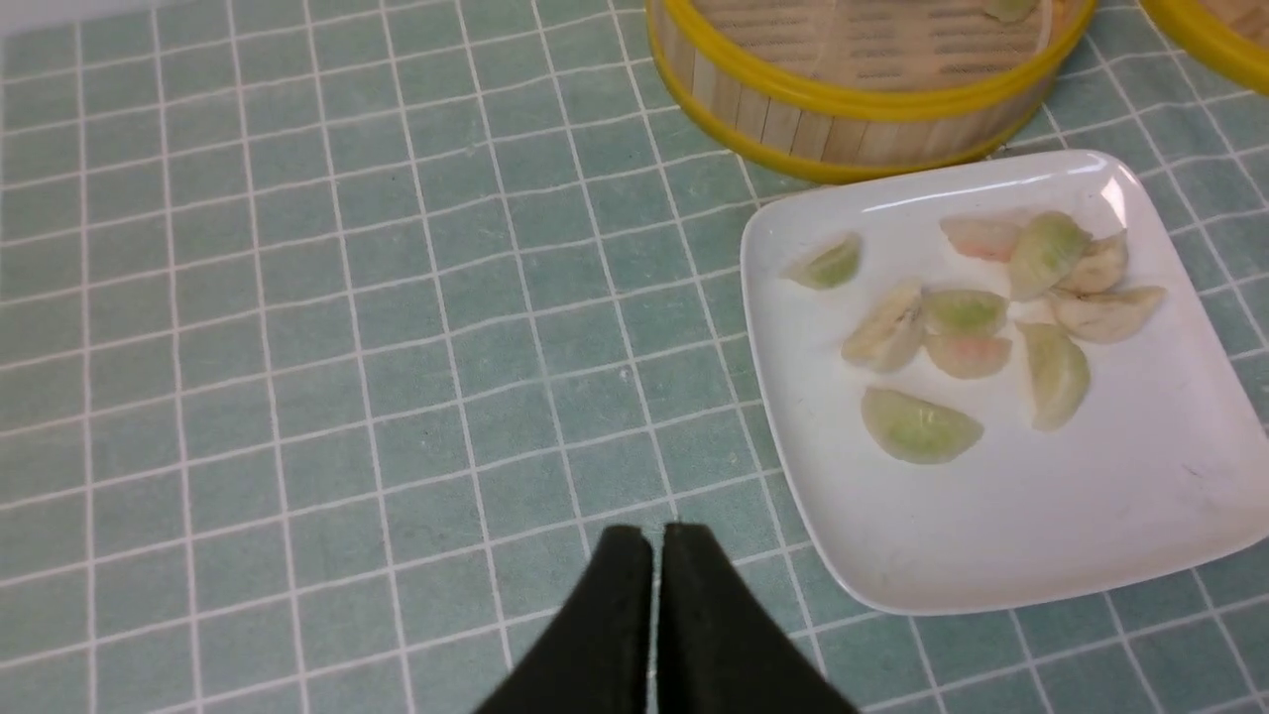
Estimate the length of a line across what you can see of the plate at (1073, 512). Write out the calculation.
Physical size ≈ 23.8 cm
Opposite edges: (769, 424), (1219, 344)
Apparent size = √((1219 − 769)² + (424 − 344)²) = 457 px
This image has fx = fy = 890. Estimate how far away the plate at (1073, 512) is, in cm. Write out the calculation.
Distance from the camera = focal length × physical size / apparent size = 890 × 23.8 / 457 = 46.4 cm
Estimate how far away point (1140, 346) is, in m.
0.477
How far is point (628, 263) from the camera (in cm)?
50.6
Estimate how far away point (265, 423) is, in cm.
47.0
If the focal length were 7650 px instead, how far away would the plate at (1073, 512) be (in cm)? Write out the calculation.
Distance from the camera = focal length × physical size / apparent size = 7650 × 23.8 / 457 = 398.4 cm
